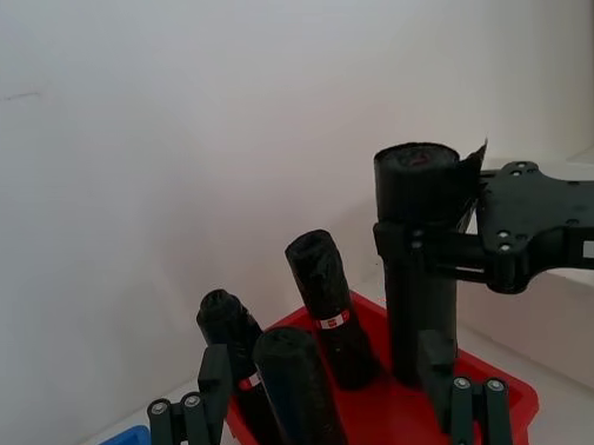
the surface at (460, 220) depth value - 25cm
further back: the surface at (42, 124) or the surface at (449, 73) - the surface at (449, 73)
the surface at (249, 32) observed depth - 49cm
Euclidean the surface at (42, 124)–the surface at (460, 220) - 38cm
